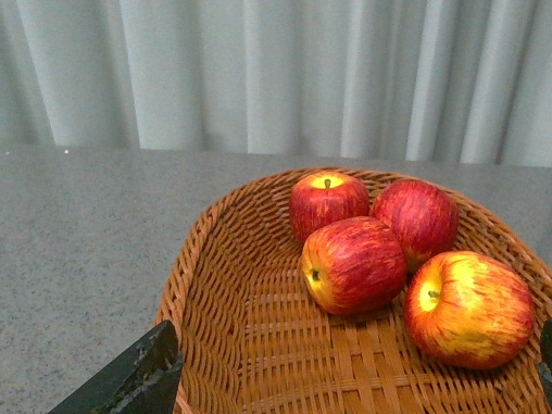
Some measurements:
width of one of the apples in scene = 7.1 cm.
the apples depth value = 27.6 cm.
